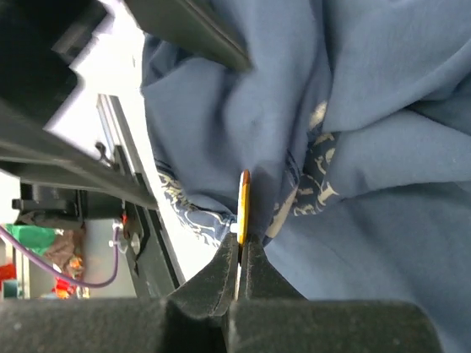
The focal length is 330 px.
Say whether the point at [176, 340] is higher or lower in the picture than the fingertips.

lower

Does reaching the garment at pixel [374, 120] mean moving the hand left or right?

right

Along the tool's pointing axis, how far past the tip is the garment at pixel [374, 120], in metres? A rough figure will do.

0.03 metres

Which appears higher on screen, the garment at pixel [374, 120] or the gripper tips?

the garment at pixel [374, 120]

